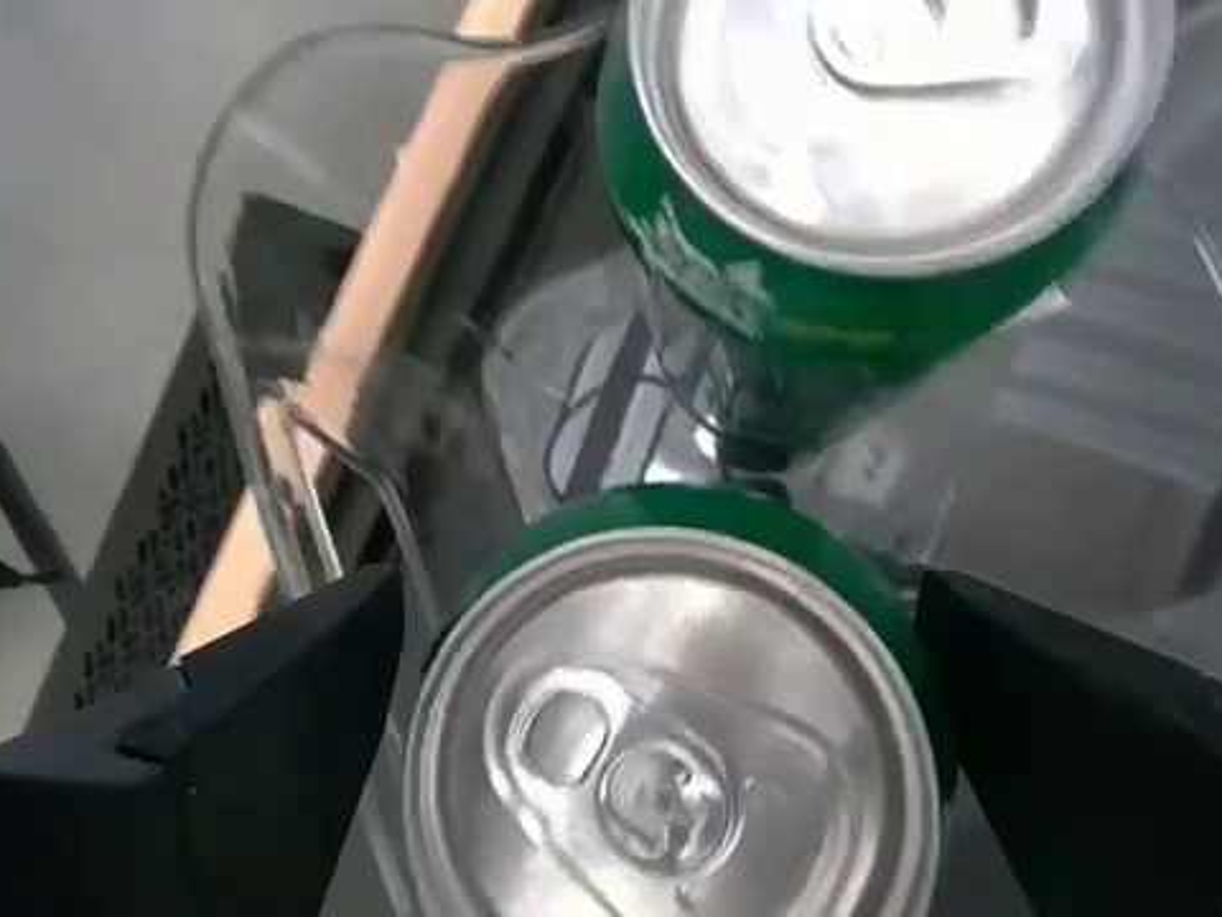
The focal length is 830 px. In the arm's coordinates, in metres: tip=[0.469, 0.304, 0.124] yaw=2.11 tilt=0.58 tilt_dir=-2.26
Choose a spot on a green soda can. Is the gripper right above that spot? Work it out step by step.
Green soda can: pixel (658, 765)
Going straight down, the gripper lands at: (667, 609)
Error right in the picture ~ 0.003 m
Error up in the picture ~ -0.014 m
Picture right, in the arm's axes = (cos(yaw), sin(yaw)) = (cos(2.11), sin(2.11)) = (-0.513, 0.858)
Picture up, in the arm's axes = (-sin(yaw), cos(yaw)) = (-0.858, -0.513)
Move = error right * picture right + error up * picture up = 0.003 * (-0.513, 0.858) + (-0.014) * (-0.858, -0.513) = (0.010, 0.010) m
Goal = tip + move = (0.469, 0.304) + (0.010, 0.010) = (0.479, 0.314) m
Distance to move = sqrt(0.010**2 + 0.010**2) = 0.014 m
Lined up (within 0.02 m)? 0.014 < 0.02, so yes
